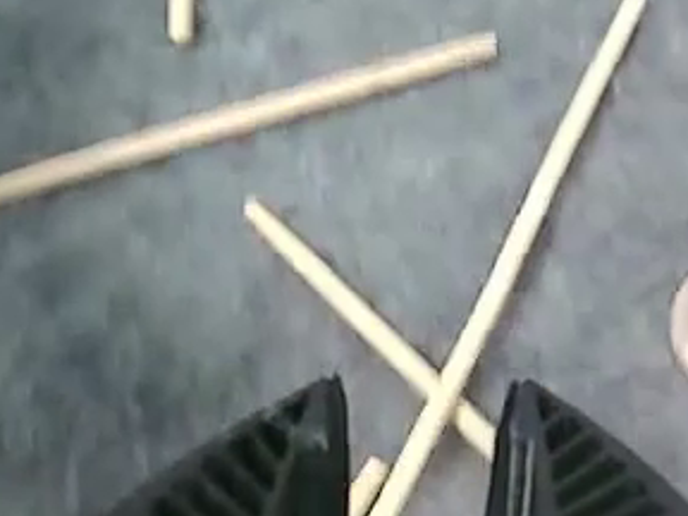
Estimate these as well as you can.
Query: Quick check: how far is pixel (34, 404) from pixel (390, 158)?
A) 2.9 centimeters
B) 10.2 centimeters
C) 5.5 centimeters
Result: B)
Query: what depth is pixel (34, 404) at
A) 25.3 centimeters
B) 49.5 centimeters
Result: A)
Query: What's the depth of pixel (390, 158) in this frame?
A) 27.1 centimeters
B) 8.1 centimeters
C) 14.8 centimeters
Result: A)
Query: Find the depth of pixel (483, 17).
A) 9.3 centimeters
B) 16.3 centimeters
C) 28.6 centimeters
D) 50.2 centimeters
Result: C)
Query: What's the camera depth reading for pixel (44, 498)?
A) 24.5 centimeters
B) 14.4 centimeters
Result: A)
Query: Depth estimate for pixel (376, 304), please.
A) 16.1 centimeters
B) 25.7 centimeters
C) 10.1 centimeters
Result: B)
Query: Range to pixel (137, 161)?
A) 27.5 centimeters
B) 56.7 centimeters
Result: A)
Query: How far off is pixel (507, 275) from whoever took this picture?
A) 5.7 centimeters
B) 2.7 centimeters
C) 25.4 centimeters
D) 12.0 centimeters
Result: C)
